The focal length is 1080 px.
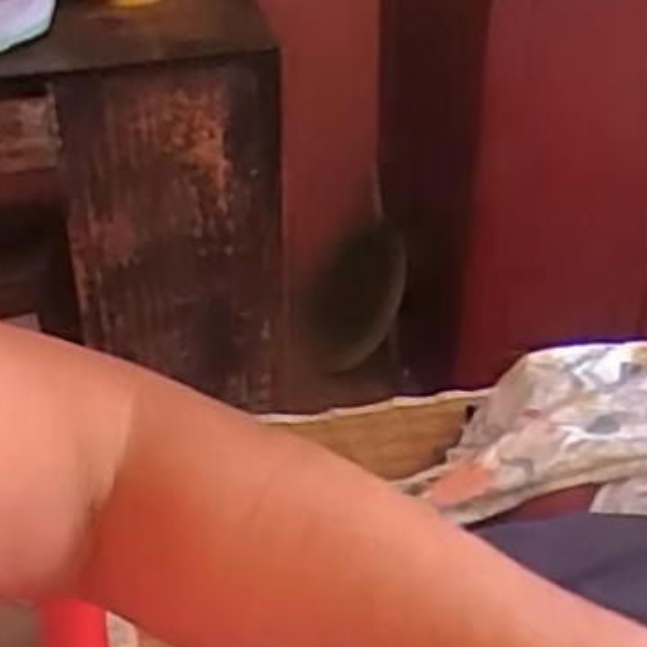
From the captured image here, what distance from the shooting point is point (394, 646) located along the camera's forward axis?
1.188 ft

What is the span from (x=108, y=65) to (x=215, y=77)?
0.139 metres

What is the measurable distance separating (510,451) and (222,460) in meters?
0.792

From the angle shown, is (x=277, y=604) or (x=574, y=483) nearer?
(x=277, y=604)

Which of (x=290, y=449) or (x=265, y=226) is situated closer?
(x=290, y=449)

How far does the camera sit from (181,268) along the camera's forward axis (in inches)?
60.88

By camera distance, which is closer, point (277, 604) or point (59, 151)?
point (277, 604)

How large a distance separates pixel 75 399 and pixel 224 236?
119.8cm

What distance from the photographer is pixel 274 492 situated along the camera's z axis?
1.180 feet

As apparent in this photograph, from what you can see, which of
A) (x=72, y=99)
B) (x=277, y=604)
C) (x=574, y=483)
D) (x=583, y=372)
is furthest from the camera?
(x=72, y=99)

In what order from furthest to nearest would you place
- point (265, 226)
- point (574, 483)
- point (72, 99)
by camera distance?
point (265, 226), point (72, 99), point (574, 483)

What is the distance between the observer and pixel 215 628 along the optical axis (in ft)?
1.219

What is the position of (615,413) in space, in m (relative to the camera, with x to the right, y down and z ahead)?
(0.298, 0.093, 1.116)

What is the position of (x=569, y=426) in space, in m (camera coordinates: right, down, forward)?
(0.250, 0.105, 1.111)

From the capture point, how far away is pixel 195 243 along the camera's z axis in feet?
5.032

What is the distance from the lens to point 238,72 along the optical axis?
4.640 ft

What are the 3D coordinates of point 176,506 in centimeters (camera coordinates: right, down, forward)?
(-4.9, 6.1, 35.8)

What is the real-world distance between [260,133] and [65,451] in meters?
1.157

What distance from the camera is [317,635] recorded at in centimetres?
36.6

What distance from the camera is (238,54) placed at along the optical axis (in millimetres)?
1401

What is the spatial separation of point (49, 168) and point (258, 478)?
1.113 m

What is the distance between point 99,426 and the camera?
13.92 inches

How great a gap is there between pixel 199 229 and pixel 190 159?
10.2 centimetres
